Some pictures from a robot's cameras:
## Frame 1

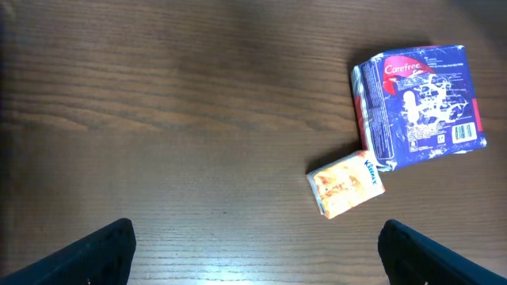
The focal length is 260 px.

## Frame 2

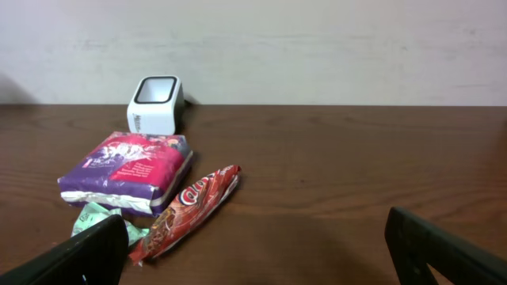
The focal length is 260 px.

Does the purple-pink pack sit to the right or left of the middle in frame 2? Left.
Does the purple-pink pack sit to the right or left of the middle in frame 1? Right.
